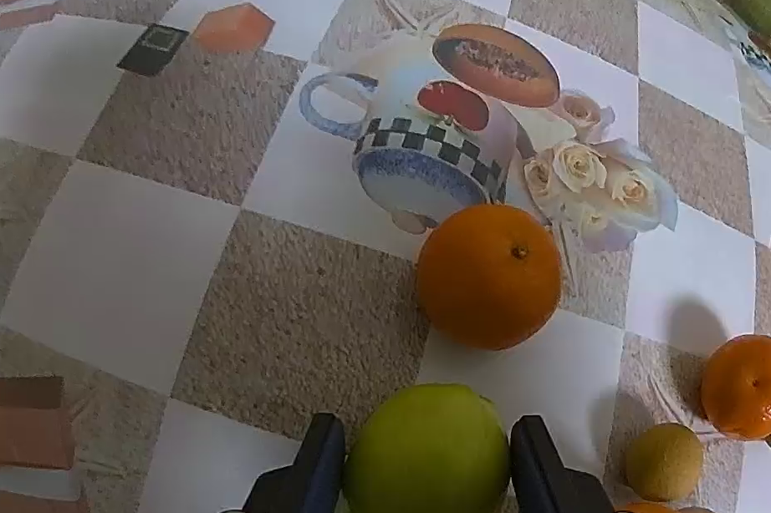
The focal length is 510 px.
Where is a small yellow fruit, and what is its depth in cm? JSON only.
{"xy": [665, 459], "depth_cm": 13.6}
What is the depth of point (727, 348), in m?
0.15
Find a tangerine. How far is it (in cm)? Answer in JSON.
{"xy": [488, 271], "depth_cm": 12.7}
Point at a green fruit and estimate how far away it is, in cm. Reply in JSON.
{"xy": [428, 463], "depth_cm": 10.6}
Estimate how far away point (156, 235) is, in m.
0.14
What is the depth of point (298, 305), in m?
0.15
